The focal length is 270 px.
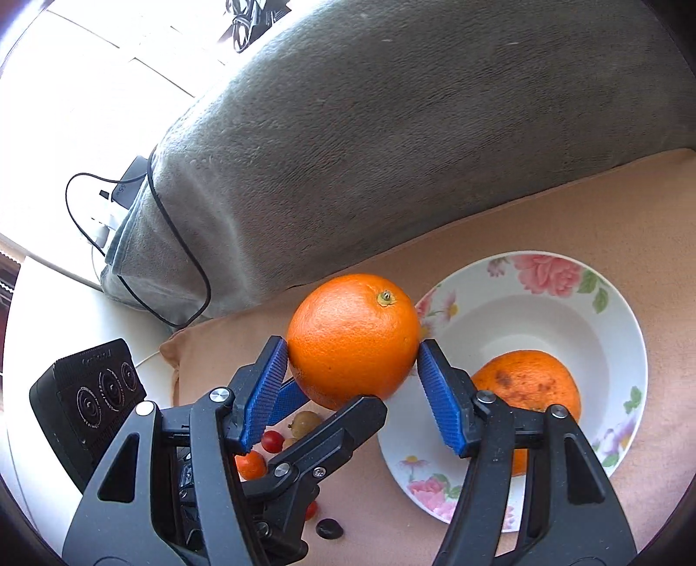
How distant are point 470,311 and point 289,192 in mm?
116

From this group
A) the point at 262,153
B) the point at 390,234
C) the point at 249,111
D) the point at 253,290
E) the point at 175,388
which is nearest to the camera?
the point at 249,111

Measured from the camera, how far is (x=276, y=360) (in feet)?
0.335

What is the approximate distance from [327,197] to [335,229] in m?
0.021

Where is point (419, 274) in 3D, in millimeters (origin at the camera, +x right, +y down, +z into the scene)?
(49, 0, 183)

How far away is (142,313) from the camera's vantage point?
0.321 meters

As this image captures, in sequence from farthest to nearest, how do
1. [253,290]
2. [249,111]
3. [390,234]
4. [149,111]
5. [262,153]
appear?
[149,111] > [253,290] > [390,234] > [262,153] > [249,111]

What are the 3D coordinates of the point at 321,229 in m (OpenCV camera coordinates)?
(-0.015, -0.024, 0.140)

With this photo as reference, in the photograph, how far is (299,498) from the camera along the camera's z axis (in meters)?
0.068

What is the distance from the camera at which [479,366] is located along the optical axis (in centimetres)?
13.3

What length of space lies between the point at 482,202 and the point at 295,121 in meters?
0.109

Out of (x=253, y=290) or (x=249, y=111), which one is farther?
(x=253, y=290)

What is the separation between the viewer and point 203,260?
0.188 m

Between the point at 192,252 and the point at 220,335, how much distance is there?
0.564ft

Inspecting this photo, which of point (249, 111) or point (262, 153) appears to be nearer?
point (249, 111)

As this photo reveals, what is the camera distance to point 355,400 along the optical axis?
96 millimetres

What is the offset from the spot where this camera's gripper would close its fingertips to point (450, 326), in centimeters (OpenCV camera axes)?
(5.6, -0.7, 1.4)

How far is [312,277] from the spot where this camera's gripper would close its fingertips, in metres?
0.086

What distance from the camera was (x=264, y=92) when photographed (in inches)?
3.20

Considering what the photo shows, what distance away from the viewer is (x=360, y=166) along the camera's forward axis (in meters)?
0.101

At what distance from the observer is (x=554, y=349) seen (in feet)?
0.345

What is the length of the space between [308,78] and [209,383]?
1.158 ft

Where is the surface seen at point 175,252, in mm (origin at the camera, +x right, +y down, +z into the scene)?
(-129, -16, 167)

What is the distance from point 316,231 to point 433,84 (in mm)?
96

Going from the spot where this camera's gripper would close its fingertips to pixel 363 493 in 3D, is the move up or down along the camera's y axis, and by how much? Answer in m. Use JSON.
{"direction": "down", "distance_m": 0.123}

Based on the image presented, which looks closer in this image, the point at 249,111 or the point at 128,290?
the point at 249,111

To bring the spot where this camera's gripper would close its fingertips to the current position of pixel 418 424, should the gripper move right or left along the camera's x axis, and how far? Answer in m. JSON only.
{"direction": "right", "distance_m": 0.040}
